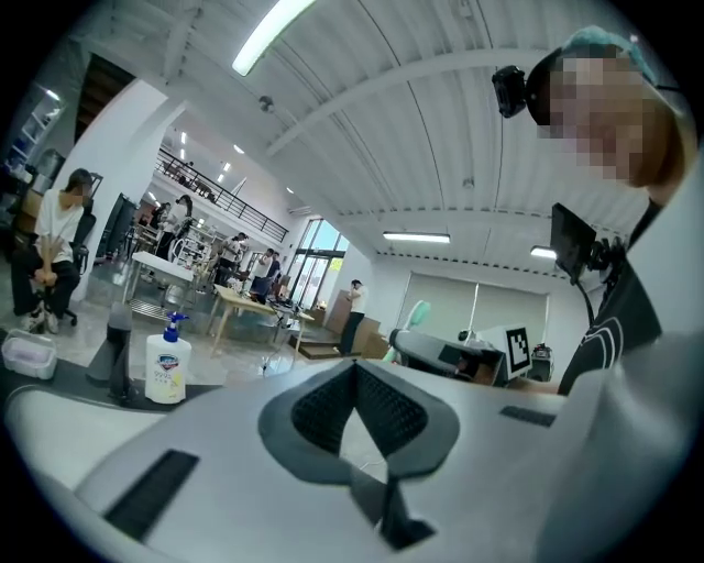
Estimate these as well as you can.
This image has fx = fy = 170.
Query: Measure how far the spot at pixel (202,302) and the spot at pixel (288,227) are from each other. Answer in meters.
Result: 4.95 m
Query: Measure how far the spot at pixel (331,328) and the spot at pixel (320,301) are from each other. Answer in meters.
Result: 1.01 m
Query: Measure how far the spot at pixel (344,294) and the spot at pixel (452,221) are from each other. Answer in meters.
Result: 3.19 m
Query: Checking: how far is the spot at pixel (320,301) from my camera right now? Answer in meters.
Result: I'd estimate 5.07 m.
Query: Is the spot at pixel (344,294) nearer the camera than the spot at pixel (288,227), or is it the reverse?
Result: Looks like the spot at pixel (344,294).
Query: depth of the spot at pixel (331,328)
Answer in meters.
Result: It's roughly 4.42 m from the lens.
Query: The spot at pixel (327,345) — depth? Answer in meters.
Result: Around 3.19 m.
